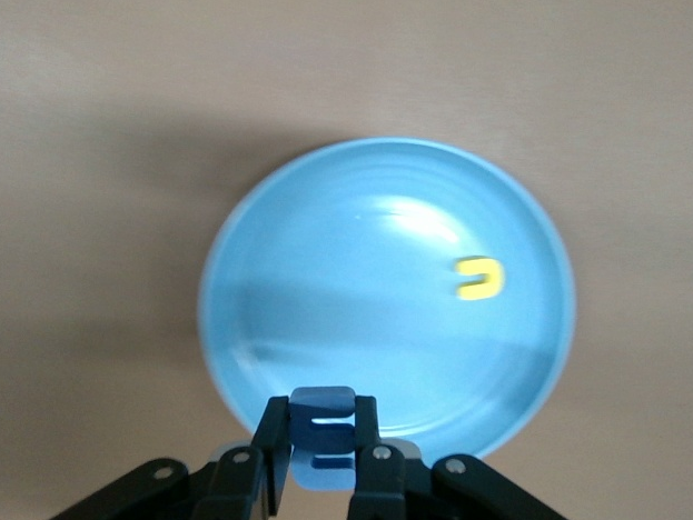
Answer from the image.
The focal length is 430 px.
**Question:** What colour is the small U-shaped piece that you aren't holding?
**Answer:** Yellow

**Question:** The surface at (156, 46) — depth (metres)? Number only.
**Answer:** 0.22

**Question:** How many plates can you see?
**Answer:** One

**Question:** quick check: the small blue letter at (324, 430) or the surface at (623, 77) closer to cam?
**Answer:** small blue letter at (324, 430)

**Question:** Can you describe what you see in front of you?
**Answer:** I'm looking down at a round, light blue plate on a plain beige surface, with a small yellow U-shaped piece lying on it. My black gripper fingers are holding a small blue piece with slots in it, near the edge of the plate.

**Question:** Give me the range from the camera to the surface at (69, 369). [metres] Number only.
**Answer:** 0.26

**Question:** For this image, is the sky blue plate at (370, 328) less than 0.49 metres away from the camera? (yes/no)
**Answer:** yes

